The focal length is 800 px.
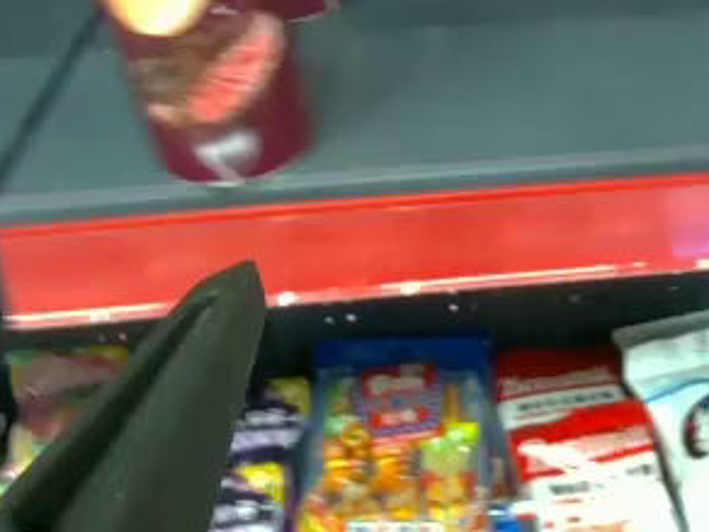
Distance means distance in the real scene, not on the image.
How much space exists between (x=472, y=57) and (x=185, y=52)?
0.155 meters

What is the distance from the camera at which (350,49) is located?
42.2 centimetres

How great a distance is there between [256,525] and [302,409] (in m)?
0.113

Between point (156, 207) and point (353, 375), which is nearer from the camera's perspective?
point (156, 207)

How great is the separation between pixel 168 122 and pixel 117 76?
0.391 ft

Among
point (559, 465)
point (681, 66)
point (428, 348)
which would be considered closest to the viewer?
point (681, 66)

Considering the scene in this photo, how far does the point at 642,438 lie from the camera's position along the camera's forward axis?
0.632 meters

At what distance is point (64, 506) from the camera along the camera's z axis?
9.0cm

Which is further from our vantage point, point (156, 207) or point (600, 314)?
point (600, 314)

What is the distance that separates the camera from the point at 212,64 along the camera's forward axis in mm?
303

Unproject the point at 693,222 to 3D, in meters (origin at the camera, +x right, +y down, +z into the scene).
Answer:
(0.136, -0.018, 0.307)

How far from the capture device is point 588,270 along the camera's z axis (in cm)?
31.6

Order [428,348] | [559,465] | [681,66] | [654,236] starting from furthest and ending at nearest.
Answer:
[428,348], [559,465], [681,66], [654,236]

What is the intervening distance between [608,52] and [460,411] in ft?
1.282

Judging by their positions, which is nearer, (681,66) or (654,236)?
(654,236)

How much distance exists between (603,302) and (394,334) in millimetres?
208

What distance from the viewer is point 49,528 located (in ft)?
0.288

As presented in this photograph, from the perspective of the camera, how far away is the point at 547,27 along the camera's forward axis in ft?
1.372

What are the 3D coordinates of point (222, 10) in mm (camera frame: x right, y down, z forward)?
(-43, -86, 293)

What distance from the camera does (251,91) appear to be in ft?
1.025

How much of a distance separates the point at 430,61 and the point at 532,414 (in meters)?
0.389

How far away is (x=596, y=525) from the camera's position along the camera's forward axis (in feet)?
1.988

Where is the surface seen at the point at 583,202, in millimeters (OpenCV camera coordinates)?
(91, -25, 309)
